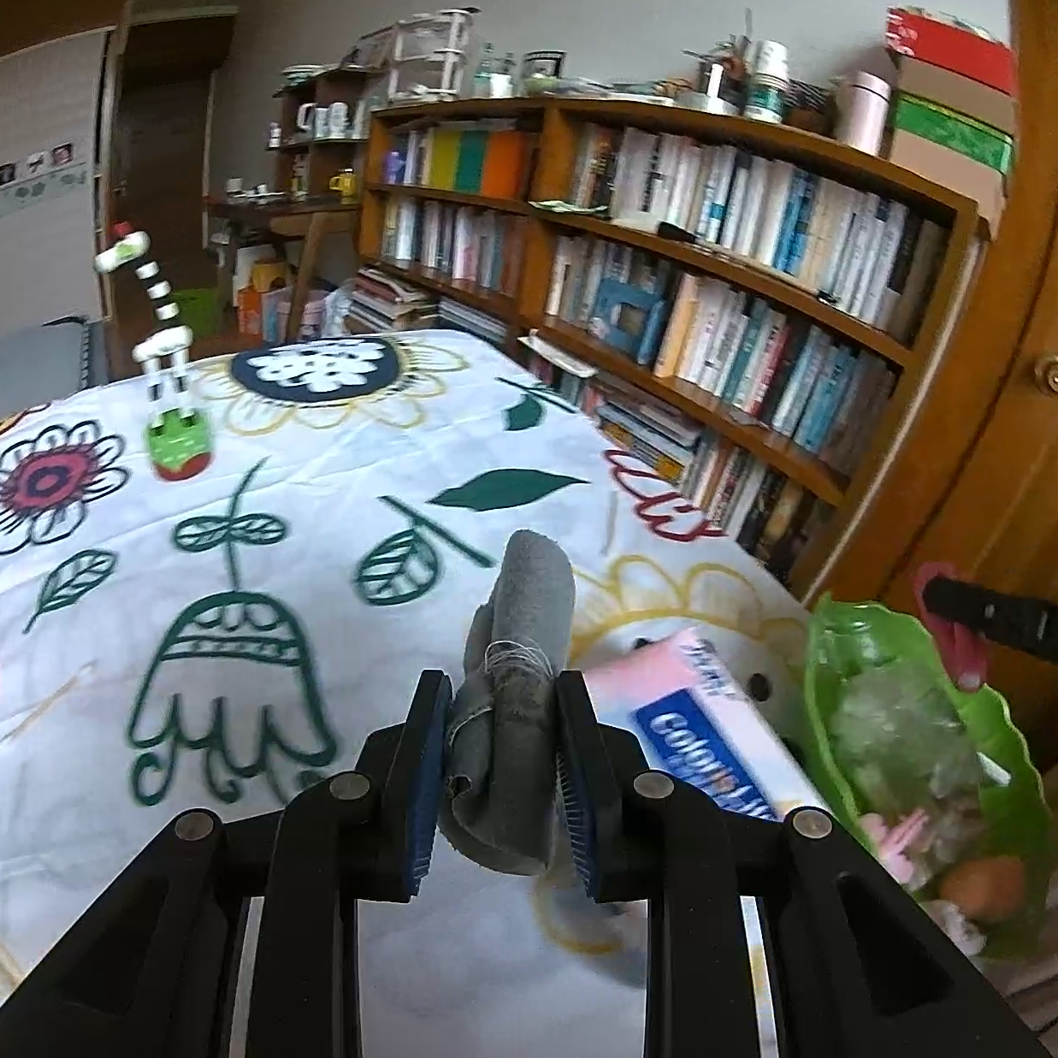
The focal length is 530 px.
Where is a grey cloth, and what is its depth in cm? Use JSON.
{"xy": [500, 731], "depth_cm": 10.7}
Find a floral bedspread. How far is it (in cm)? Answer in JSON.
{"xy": [77, 647], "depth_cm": 19.4}
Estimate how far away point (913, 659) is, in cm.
24.5
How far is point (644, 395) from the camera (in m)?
1.01
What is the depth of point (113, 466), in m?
0.29
